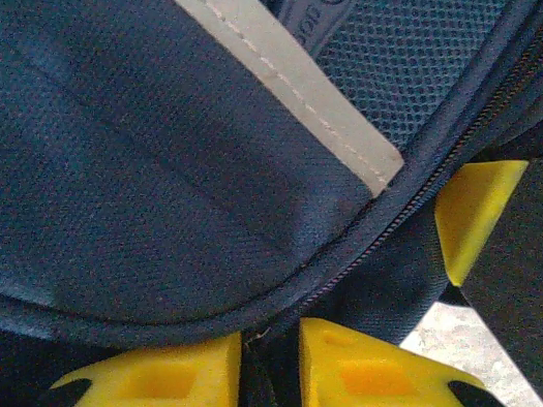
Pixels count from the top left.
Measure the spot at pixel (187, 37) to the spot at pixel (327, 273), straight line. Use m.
0.048

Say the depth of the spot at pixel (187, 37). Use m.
0.059

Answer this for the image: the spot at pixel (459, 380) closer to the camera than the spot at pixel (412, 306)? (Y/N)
Y

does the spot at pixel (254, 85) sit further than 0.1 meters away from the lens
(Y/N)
N

